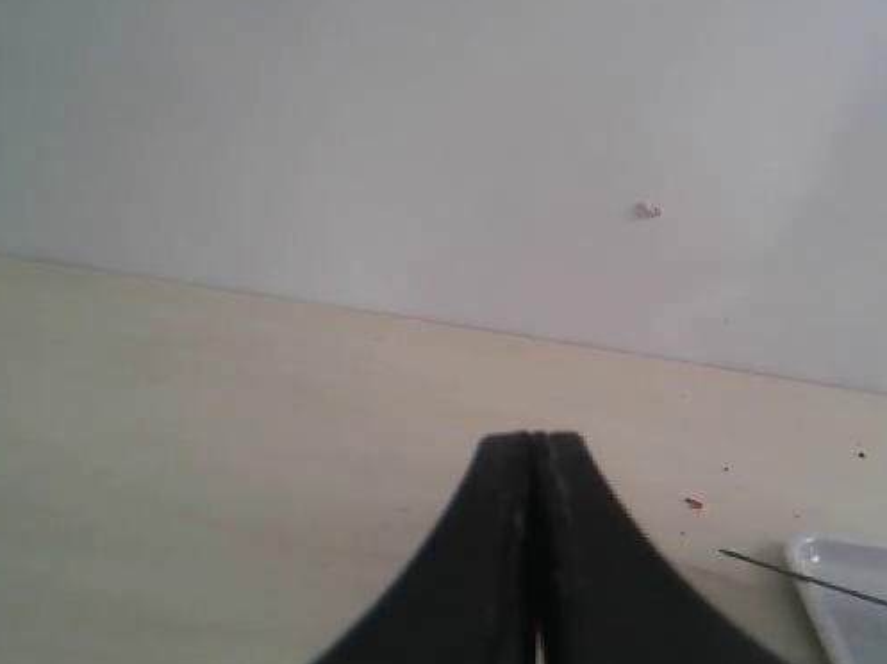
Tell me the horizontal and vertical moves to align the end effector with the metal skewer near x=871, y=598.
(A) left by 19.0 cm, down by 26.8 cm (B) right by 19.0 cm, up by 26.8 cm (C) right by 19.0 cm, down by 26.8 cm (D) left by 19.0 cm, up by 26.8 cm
C
